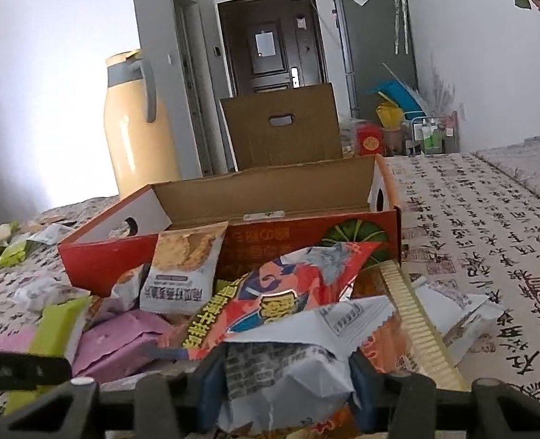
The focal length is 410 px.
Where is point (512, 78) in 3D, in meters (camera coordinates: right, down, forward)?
(0.835, -0.517, 1.188)

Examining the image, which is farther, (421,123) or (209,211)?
(421,123)

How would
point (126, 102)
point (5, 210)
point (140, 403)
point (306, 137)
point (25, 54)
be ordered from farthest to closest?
point (5, 210) > point (25, 54) > point (306, 137) > point (126, 102) > point (140, 403)

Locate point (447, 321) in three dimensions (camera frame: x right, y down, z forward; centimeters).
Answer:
(10.2, 5.7, 21.3)

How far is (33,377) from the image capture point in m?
0.173

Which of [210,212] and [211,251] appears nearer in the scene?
[211,251]

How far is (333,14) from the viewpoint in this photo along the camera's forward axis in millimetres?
4412

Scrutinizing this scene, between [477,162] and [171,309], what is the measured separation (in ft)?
2.079

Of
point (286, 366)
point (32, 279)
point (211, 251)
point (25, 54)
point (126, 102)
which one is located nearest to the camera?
point (286, 366)

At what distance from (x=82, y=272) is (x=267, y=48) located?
484.0 cm

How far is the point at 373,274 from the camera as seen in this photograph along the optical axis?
0.935 feet

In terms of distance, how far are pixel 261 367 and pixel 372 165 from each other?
42.8 centimetres

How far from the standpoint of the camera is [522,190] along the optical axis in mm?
509

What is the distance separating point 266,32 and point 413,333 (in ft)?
16.493

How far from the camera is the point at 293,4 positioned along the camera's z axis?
14.622ft

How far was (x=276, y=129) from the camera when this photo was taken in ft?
4.496

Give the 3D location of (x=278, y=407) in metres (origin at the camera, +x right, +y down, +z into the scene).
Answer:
(0.002, 0.054, 0.109)

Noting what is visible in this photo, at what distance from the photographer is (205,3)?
4245mm

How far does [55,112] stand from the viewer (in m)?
2.961

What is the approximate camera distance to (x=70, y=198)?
3205 millimetres

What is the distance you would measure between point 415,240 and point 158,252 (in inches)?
10.09

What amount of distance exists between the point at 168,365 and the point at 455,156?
2.301 feet

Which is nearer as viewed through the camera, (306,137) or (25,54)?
(306,137)
